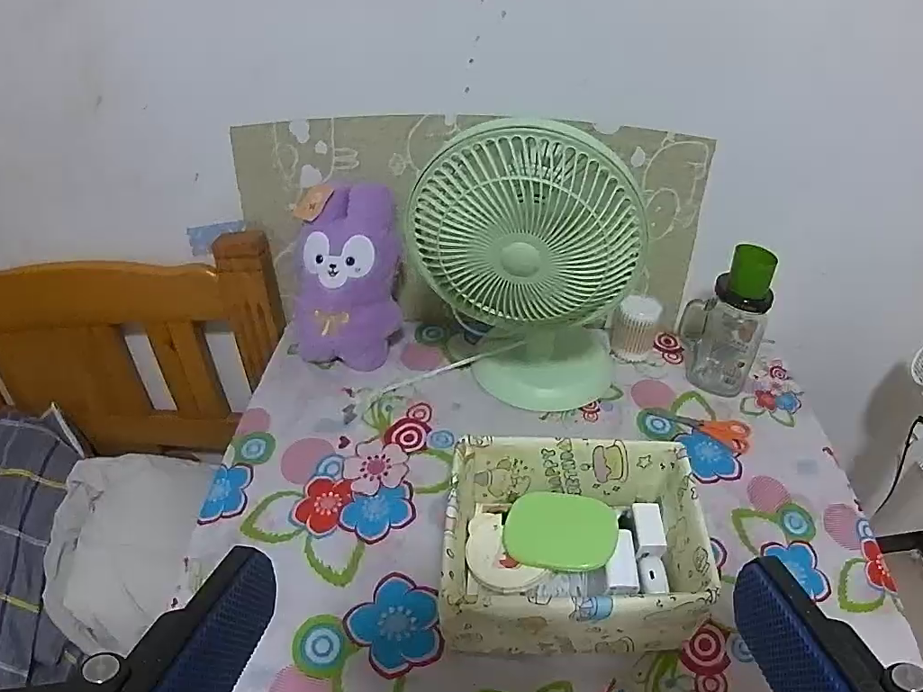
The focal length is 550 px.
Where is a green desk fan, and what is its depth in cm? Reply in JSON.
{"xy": [527, 217], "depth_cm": 43.5}
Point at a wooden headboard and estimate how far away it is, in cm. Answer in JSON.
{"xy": [51, 327], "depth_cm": 69.8}
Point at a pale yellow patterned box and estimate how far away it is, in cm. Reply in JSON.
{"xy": [617, 472], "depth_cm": 47.6}
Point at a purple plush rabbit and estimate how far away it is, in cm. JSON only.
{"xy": [347, 314], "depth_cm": 63.0}
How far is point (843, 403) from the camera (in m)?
0.877
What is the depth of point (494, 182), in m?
0.421
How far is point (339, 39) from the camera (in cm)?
51.0
